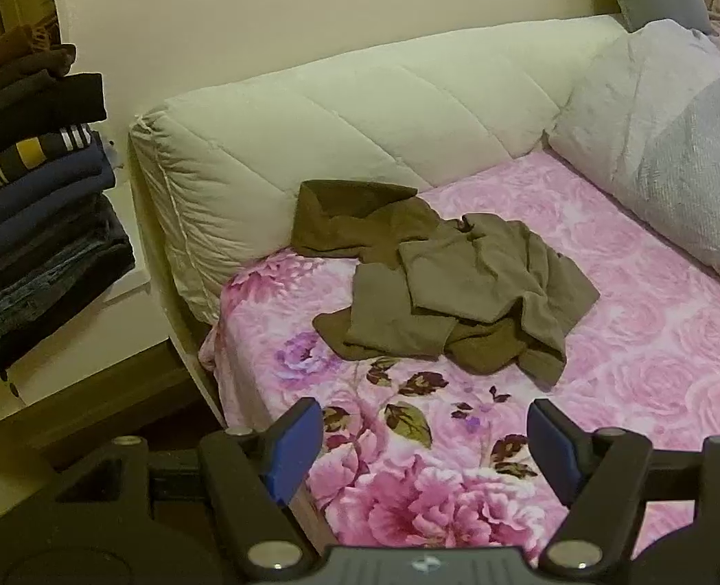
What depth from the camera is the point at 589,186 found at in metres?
0.990

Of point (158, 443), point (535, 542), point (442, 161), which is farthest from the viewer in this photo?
point (158, 443)

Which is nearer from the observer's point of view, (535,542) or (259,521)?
(259,521)

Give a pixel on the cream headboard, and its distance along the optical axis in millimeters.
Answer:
(366, 106), 923 millimeters

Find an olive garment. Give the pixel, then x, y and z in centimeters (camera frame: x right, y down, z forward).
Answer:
[449, 285], at (13.5, -1.1, 76.7)

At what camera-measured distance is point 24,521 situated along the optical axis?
0.063 meters

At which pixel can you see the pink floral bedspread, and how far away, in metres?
(675, 340), 0.672 metres

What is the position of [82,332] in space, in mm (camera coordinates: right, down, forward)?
(-446, 63, 733)

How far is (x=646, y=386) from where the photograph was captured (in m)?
0.621

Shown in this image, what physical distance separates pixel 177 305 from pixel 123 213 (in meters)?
0.297

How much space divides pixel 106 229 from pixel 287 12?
0.540 meters

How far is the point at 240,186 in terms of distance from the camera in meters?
0.882

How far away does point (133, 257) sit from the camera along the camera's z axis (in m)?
0.737

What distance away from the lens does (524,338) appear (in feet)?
2.198

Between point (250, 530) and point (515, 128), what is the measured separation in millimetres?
1118

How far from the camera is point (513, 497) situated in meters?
0.537

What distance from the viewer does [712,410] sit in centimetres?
56.9

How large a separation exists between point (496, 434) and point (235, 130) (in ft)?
2.145

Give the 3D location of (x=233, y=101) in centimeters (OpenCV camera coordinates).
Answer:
(-23.4, -33.9, 86.3)

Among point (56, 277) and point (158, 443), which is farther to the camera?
point (158, 443)
